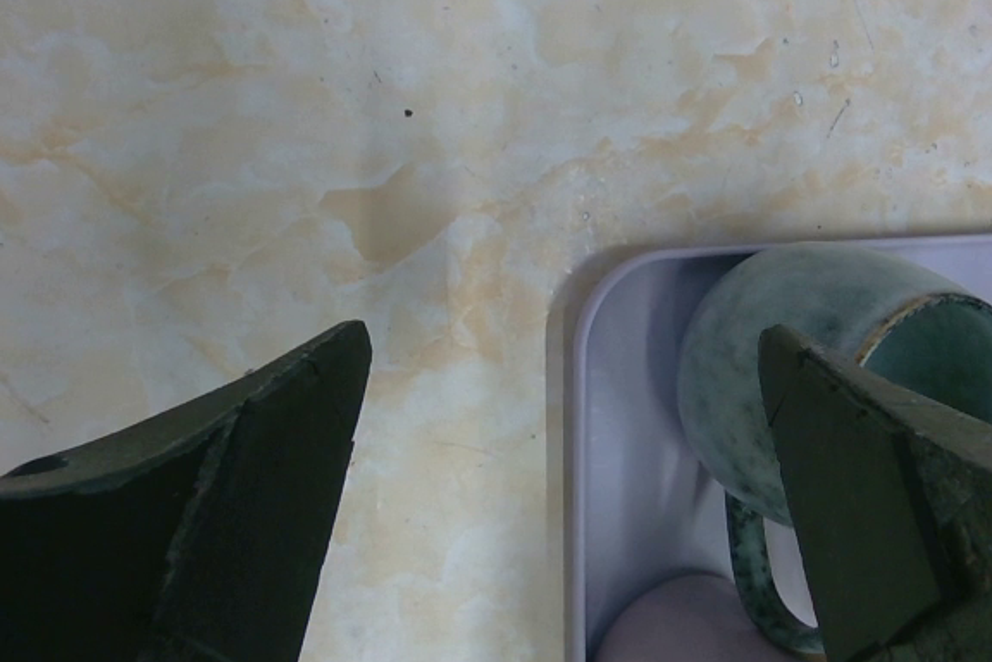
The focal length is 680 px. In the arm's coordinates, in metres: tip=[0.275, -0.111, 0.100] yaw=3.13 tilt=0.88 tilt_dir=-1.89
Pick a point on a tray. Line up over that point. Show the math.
Tray: at (648, 528)
Spot straight below the gripper: (479, 299)
Error right in the picture ≈ 0.066 m
Error up in the picture ≈ -0.092 m
Picture right, in the arm's axes = (cos(yaw), sin(yaw)) = (cos(3.13), sin(3.13)) = (-1.000, 0.012)
Picture up, in the arm's axes = (-sin(yaw), cos(yaw)) = (-0.012, -1.000)
Move = error right × picture right + error up × picture up = 0.066 × (-1.000, 0.012) + (-0.092) × (-0.012, -1.000) = (-0.065, 0.093) m
New position = tip + move = (0.275, -0.111) + (-0.065, 0.093) = (0.210, -0.018) m
Distance to move = √((-0.065)² + 0.093²) = 0.113 m
Lined up already (within 0.02 m)? 0.113 ≥ 0.02, so no
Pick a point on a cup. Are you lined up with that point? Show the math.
Cup: at (886, 312)
Spot straight below the gripper: (479, 299)
Error right in the picture ≈ 0.092 m
Error up in the picture ≈ 0.001 m
Picture right, in the arm's axes = (cos(yaw), sin(yaw)) = (cos(3.13), sin(3.13)) = (-1.000, 0.012)
Picture up, in the arm's axes = (-sin(yaw), cos(yaw)) = (-0.012, -1.000)
Move = error right × picture right + error up × picture up = 0.092 × (-1.000, 0.012) + 0.001 × (-0.012, -1.000) = (-0.092, 0.000) m
New position = tip + move = (0.275, -0.111) + (-0.092, 0.000) = (0.183, -0.111) m
Distance to move = √((-0.092)² + 0.000²) = 0.092 m
Lined up (within 0.02 m)? 0.092 ≥ 0.02, so no
